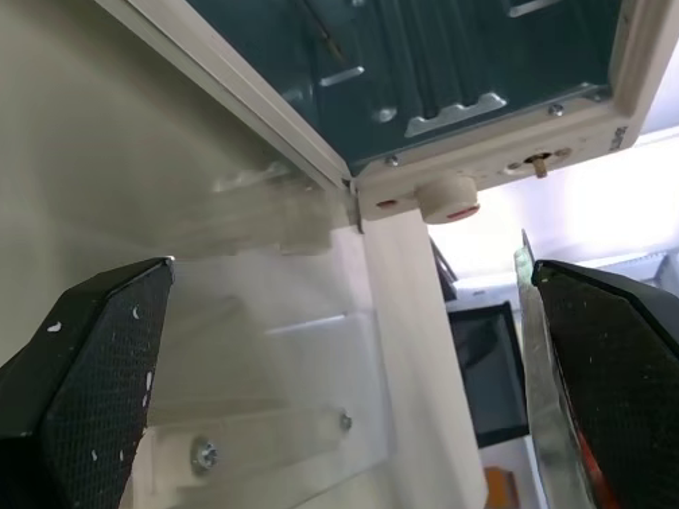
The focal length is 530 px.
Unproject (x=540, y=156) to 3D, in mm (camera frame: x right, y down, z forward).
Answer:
(113, -56, 307)

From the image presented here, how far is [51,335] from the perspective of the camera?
0.067m

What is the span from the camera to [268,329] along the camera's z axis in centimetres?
23.6

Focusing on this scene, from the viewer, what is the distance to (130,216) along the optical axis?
167 millimetres

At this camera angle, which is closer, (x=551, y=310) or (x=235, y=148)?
(x=551, y=310)

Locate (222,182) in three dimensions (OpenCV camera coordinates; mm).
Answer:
(-51, -32, 229)

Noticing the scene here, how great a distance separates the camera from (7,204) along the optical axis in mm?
125

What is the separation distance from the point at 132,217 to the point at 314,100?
17.9 cm

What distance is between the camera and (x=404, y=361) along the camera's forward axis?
0.452 m

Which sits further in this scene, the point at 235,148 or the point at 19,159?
the point at 235,148

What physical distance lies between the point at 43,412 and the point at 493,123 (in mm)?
271

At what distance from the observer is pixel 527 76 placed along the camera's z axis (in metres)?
0.282

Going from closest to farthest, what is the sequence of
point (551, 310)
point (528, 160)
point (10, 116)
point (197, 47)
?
point (551, 310) < point (10, 116) < point (197, 47) < point (528, 160)

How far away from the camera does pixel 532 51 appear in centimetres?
28.3

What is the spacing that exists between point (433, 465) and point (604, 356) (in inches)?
16.59

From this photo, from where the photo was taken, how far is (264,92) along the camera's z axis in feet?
0.693

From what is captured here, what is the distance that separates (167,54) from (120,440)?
12.4 cm

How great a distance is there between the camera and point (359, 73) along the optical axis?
315mm

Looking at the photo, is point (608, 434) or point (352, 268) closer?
point (608, 434)

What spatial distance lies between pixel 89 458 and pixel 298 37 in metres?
0.299

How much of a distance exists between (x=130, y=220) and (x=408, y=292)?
397 millimetres

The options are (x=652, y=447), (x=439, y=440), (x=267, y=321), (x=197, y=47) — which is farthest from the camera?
(x=439, y=440)

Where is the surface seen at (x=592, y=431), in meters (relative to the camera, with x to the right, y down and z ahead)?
(0.038, 0.027, 0.083)
